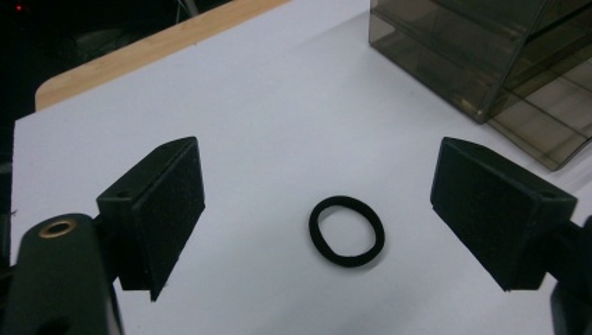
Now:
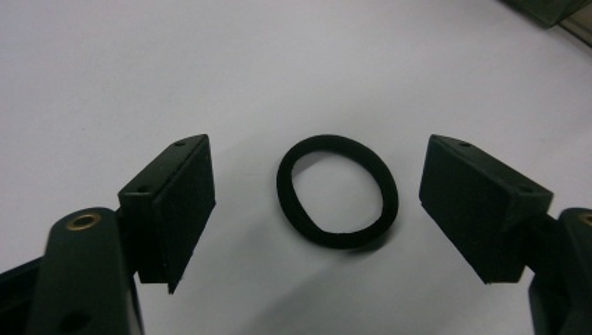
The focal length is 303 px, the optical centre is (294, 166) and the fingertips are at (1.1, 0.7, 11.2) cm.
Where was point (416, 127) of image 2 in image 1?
[398, 189]
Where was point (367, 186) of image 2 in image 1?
[365, 228]
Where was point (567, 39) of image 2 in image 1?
[494, 132]
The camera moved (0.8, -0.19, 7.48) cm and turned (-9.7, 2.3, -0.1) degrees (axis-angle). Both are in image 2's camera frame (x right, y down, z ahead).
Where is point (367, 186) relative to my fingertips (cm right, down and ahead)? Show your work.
Match in image 1: (365, 228)
Lens distortion: small
Without the rotation = (365, 228) rotated by (9.7, -2.3, 0.1) degrees = (351, 176)
Parallax in x = 351 - 367 = -16 px
Pixels from centre = 351 - 294 = 57 px
Depth = (focal length * move right - pixels from centre * move ahead) / parallax = (303 * 0.8 - 57 * 7.48) / (-16) = (242.4 - 426.36) / (-16) = -183.96 / (-16) = 11.5 cm
Right of the camera = (x - centre x) * depth / focal length = (367 - 294) * 11.5 / 303 = 2.8 cm
Down from the camera = (y - centre y) * depth / focal length = (186 - 166) * 11.5 / 303 = 0.8 cm
From the fingertips = (right, down, depth) - fingertips = (2.8, 0.8, 11.5) - (1.1, 0.7, 11.2) = (1.7, 0.1, 0.3) cm
Between the fingers? yes
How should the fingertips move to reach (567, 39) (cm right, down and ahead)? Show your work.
Match in image 1: (494, 132)
Lens distortion: small
Without the rotation = (494, 132) rotated by (9.7, -2.3, 0.1) degrees = (483, 80)
Parallax in x = 483 - 567 = -84 px
Pixels from centre = 483 - 294 = 189 px
Depth = (focal length * move right - pixels from centre * move ahead) / parallax = (303 * 0.8 - 189 * 7.48) / (-84) = (242.4 - 1413.72) / (-84) = -1171.32 / (-84) = 13.9 cm
Right of the camera = (x - centre x) * depth / focal length = (567 - 294) * 13.9 / 303 = 12.5 cm
Down from the camera = (y - centre y) * depth / focal length = (39 - 166) * 13.9 / 303 = -5.8 cm
From the fingertips = (right, down, depth) - fingertips = (12.5, -5.8, 13.9) - (1.1, 0.7, 11.2) = (11.4, -6.5, 2.7) cm
Between the fingers? no
